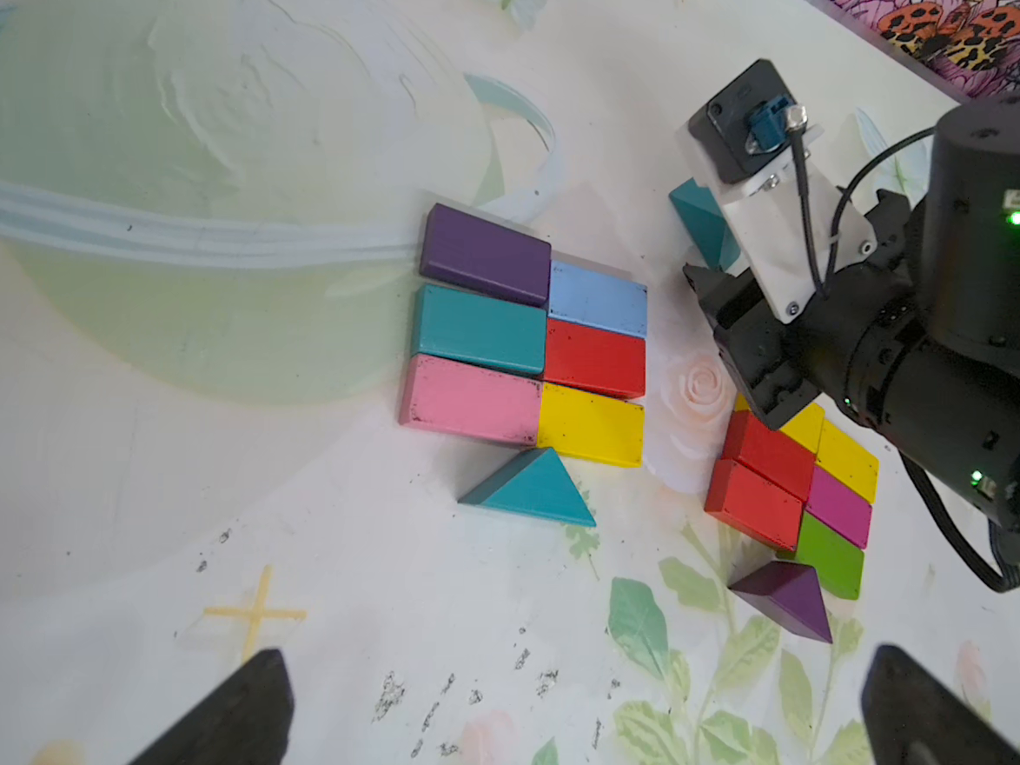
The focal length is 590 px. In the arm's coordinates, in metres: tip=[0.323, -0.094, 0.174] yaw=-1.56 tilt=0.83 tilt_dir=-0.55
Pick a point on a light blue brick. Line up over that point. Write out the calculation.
Light blue brick: at (598, 299)
Going straight down, the gripper lands at: (376, 566)
Offset right in the image ≈ 0.100 m
Offset up in the image ≈ 0.118 m
Image right, in the arm's axes = (cos(yaw), sin(yaw)) = (cos(-1.56), sin(-1.56)) = (0.011, -1.000)
Image up, in the arm's axes = (-sin(yaw), cos(yaw)) = (1.000, 0.011)
Move = offset right × image right + offset up × image up = 0.100 × (0.011, -1.000) + 0.118 × (1.000, 0.011) = (0.119, -0.099) m
Goal = tip + move = (0.323, -0.094) + (0.119, -0.099) = (0.442, -0.193) m
Distance to move = √(0.119² + (-0.099)²) = 0.155 m
Lined up already (within 0.02 m)? 0.155 ≥ 0.02, so no
